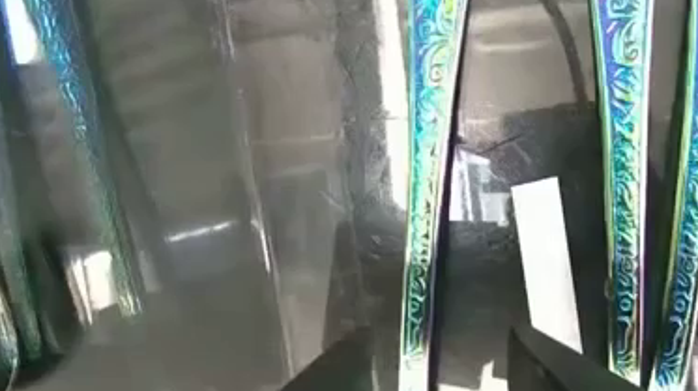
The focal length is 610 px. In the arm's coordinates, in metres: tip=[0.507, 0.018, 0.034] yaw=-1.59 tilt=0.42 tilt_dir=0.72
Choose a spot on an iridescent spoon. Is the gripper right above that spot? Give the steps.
Iridescent spoon: at (420, 202)
Spot straight below the gripper: (473, 337)
Error right in the image ≈ -0.011 m
Error up in the image ≈ 0.028 m
Image right, in the arm's axes = (cos(yaw), sin(yaw)) = (cos(-1.59), sin(-1.59)) = (-0.019, -1.000)
Image up, in the arm's axes = (-sin(yaw), cos(yaw)) = (1.000, -0.019)
Move = error right * image right + error up * image up = -0.011 * (-0.019, -1.000) + 0.028 * (1.000, -0.019) = (0.028, 0.010) m
New position = tip + move = (0.507, 0.018) + (0.028, 0.010) = (0.535, 0.028) m
Length of the move = sqrt(0.028^2 + 0.010^2) = 0.030 m
Lined up (within 0.02 m)? 0.030 >= 0.02, so no
